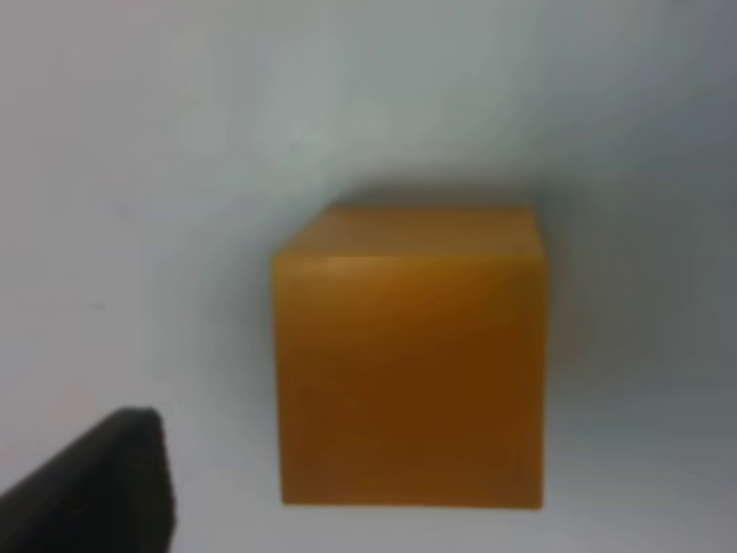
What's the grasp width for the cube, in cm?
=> around 4.0 centimeters
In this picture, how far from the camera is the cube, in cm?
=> around 11.8 centimeters
